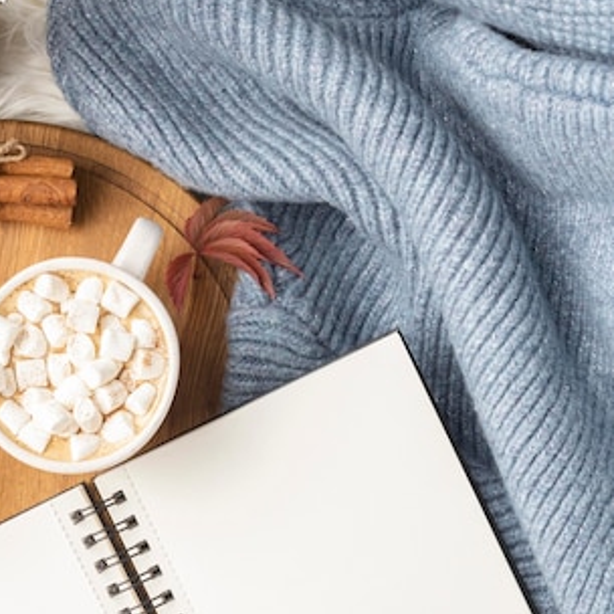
How much distance separates the camera from the white ceramic mug at (15, 374), in millimetres? Roughly is fine. Tell me briefly.
Somewhere near 844 millimeters.
